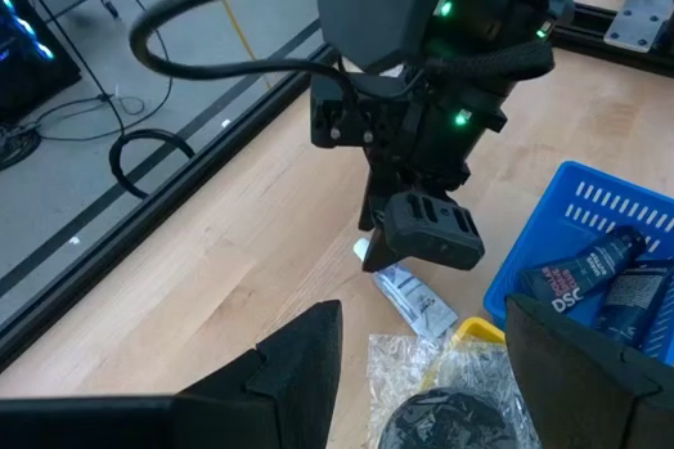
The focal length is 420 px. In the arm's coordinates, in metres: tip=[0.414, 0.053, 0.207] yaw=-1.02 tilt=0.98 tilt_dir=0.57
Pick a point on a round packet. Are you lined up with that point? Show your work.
Round packet: at (437, 418)
Going straight down, the gripper lands at: (410, 422)
Offset right in the picture: about 0.014 m
Offset up in the picture: about 0.002 m
Picture right, in the arm's axes = (cos(yaw), sin(yaw)) = (cos(-1.02), sin(-1.02)) = (0.523, -0.852)
Picture up, in the arm's axes = (-sin(yaw), cos(yaw)) = (0.852, 0.523)
Move = offset right * picture right + offset up * picture up = 0.014 * (0.523, -0.852) + 0.002 * (0.852, 0.523) = (0.009, -0.011) m
New position = tip + move = (0.414, 0.053) + (0.009, -0.011) = (0.423, 0.042) m
Distance to move = sqrt(0.009^2 + (-0.011)^2) = 0.014 m
Lined up (within 0.02 m)? 0.014 < 0.02, so yes
